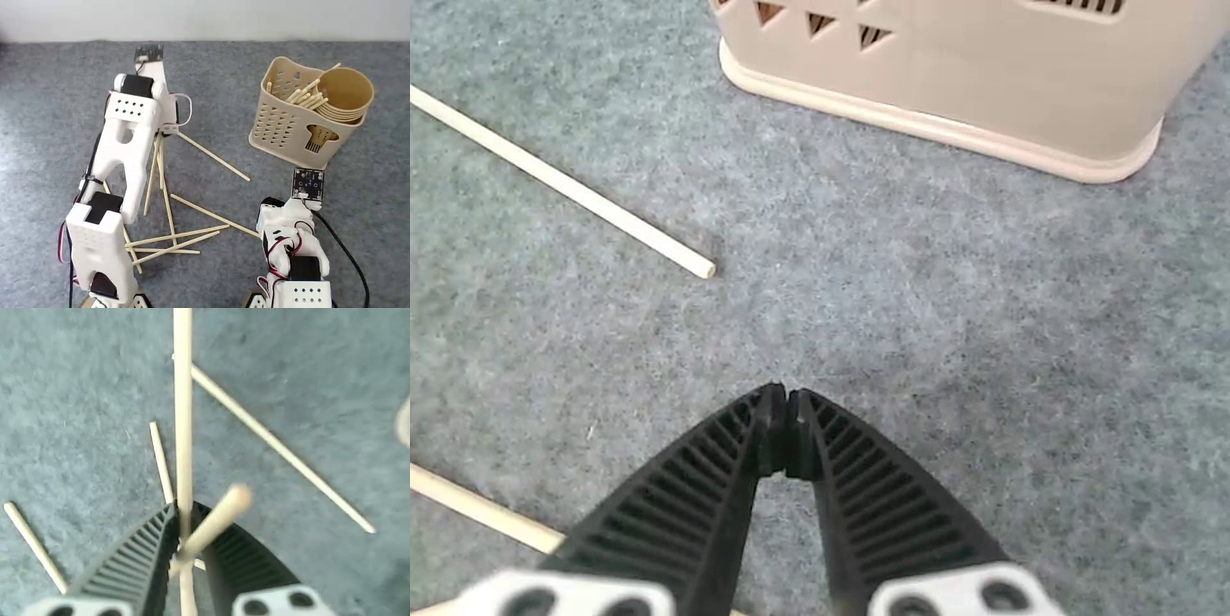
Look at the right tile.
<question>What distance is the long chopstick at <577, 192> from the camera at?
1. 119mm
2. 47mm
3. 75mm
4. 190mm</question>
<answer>4. 190mm</answer>
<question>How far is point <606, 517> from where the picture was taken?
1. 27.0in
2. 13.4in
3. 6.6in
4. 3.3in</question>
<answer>4. 3.3in</answer>
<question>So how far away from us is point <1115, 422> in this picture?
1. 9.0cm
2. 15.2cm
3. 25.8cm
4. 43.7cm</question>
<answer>2. 15.2cm</answer>
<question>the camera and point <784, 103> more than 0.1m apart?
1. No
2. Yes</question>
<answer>2. Yes</answer>
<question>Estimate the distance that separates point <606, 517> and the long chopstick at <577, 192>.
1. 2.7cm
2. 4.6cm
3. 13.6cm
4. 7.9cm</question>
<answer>3. 13.6cm</answer>
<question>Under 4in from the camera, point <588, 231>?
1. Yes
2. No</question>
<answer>2. No</answer>
